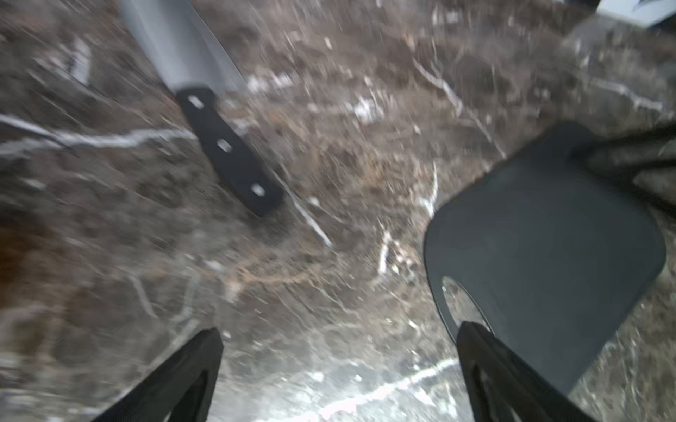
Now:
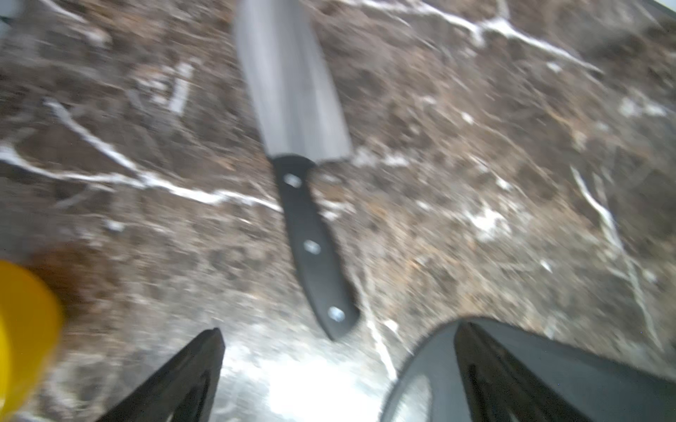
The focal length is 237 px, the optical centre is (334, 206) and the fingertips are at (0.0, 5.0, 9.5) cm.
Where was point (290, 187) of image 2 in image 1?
[196, 108]
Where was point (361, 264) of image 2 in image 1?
[276, 162]
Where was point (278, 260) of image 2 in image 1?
[203, 176]
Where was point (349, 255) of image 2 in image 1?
[265, 158]
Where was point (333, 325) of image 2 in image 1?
[258, 203]
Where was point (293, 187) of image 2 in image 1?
[198, 108]
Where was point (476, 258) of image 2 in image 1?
[365, 136]
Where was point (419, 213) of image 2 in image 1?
[312, 114]
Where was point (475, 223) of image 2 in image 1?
[356, 112]
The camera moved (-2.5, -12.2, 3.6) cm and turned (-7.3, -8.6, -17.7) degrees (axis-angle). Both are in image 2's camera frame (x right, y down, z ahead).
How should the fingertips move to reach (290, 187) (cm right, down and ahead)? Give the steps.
Same point in image 1: (196, 108)
Lens distortion: small
With the camera's turn undone = (196, 108) rotated by (7.3, 8.6, 17.7) degrees = (272, 45)
Disparity in y = 45 − 187 = -142 px
Pixels from centre = 45 − 206 = -161 px
Depth = (focal length × move down − pixels from centre × move ahead) ÷ disparity = (237 × (-12.2) − (-161) × 3.6) ÷ (-142) = (-2891.4 − (-579.6)) ÷ (-142) = -2311.8 ÷ (-142) = 16.3 cm
Right of the camera = (x − centre x) × depth ÷ focal length = (290 − 334) × 16.3 ÷ 237 = -3.0 cm
Down from the camera = (y − centre y) × depth ÷ focal length = (187 − 206) × 16.3 ÷ 237 = -1.3 cm
From the fingertips = (right, down, depth) − fingertips = (-3.0, -1.3, 16.3) − (0.0, 5.0, 9.5) = (-3.0, -6.3, 6.8) cm
Between the fingers? no
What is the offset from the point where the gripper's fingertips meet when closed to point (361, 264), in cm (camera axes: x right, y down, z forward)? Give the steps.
Same point in image 1: (276, 162)
Lens distortion: small
With the camera's turn undone = (276, 162) rotated by (7.3, 8.6, 17.7) degrees = (332, 121)
Disparity in y = 121 − 264 = -143 px
Pixels from centre = 121 − 206 = -85 px
Depth = (focal length × move down − pixels from centre × move ahead) ÷ disparity = (237 × (-12.2) − (-85) × 3.6) ÷ (-143) = (-2891.4 − (-306)) ÷ (-143) = -2585.4 ÷ (-143) = 18.1 cm
Right of the camera ≈ 2.1 cm
Down from the camera ≈ 4.1 cm
From the fingertips = (right, down, depth) − fingertips = (2.1, 4.1, 18.1) − (0.0, 5.0, 9.5) = (2.1, -0.9, 8.6) cm
Between the fingers? no
